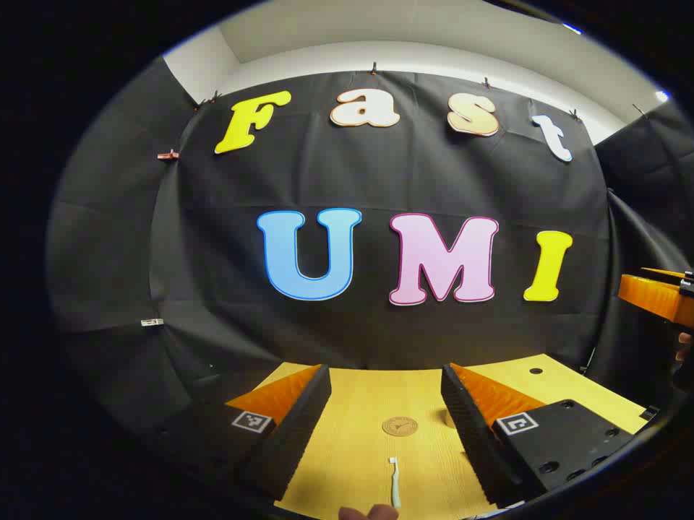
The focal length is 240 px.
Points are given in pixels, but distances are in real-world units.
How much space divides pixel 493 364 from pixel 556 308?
358 mm

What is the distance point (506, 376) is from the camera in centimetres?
57.1

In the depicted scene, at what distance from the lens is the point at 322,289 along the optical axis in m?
0.708

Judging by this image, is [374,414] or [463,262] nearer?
[374,414]

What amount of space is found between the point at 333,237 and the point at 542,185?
0.766 meters

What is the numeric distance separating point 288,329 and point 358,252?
399 millimetres

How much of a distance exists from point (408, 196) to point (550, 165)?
1.969 feet

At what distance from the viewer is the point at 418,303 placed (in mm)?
687

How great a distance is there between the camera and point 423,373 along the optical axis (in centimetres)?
72.0

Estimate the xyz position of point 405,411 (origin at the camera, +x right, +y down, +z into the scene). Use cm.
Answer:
(14.2, 48.1, 50.2)

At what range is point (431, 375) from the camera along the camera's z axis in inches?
27.28

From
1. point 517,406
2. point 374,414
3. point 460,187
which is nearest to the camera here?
point 517,406

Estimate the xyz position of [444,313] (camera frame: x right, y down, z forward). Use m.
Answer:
(0.310, 0.199, 0.680)

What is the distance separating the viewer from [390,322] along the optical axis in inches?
28.06

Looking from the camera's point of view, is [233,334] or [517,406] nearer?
[517,406]

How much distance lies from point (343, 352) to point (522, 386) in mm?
651

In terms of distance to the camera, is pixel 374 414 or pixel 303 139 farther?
pixel 303 139

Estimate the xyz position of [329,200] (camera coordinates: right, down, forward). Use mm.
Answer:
(-59, -207, 690)

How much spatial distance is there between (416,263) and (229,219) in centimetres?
65.2

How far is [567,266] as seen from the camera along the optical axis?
560 millimetres

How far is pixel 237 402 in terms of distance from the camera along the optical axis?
9.0 cm

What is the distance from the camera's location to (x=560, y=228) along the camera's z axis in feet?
1.827

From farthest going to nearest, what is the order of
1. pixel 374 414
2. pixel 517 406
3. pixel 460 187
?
pixel 460 187 > pixel 374 414 > pixel 517 406
